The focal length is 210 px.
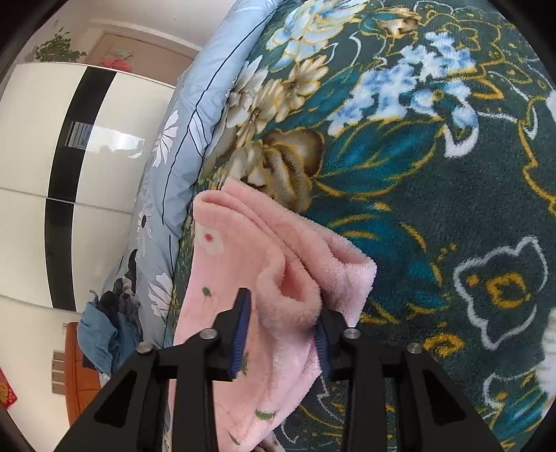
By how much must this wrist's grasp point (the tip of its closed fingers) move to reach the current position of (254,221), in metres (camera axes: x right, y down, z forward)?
(-0.017, -0.049, 0.021)

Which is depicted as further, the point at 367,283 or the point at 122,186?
the point at 122,186

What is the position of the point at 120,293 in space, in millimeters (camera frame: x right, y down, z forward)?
(-577, 201, 611)

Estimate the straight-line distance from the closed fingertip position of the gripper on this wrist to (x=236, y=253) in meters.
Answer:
0.050

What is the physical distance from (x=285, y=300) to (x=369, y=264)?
4.7 cm

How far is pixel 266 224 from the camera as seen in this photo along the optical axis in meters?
0.146

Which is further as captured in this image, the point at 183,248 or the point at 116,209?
the point at 116,209

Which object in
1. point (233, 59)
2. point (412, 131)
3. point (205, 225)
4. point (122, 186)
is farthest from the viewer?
point (122, 186)

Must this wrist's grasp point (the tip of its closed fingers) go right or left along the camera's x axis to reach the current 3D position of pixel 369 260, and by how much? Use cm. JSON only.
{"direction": "right", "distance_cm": 4.7}

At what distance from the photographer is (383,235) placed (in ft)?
0.358

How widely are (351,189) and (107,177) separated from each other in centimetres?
176.0

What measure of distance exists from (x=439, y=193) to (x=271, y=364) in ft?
0.430

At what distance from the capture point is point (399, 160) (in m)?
0.104

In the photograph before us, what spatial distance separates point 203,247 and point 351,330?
157mm

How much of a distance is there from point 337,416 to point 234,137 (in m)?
0.326

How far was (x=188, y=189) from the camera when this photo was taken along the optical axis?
33.7 cm

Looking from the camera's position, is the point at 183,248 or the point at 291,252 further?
the point at 183,248

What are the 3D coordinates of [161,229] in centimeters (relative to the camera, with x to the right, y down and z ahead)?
(-21.1, -1.6, 34.9)

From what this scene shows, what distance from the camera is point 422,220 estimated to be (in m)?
0.093

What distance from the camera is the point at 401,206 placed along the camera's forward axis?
0.103m

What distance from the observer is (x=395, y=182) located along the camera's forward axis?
0.347 feet

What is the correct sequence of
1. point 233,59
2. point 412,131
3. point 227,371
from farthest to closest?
point 233,59, point 412,131, point 227,371

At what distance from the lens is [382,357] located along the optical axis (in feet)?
0.208

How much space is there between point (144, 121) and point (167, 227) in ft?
4.778

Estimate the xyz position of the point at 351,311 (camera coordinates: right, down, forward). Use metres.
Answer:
(0.038, 0.038, 0.102)

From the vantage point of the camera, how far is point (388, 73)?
10.5cm

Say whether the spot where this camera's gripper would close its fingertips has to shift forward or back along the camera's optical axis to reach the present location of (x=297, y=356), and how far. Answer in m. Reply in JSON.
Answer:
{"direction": "back", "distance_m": 0.028}
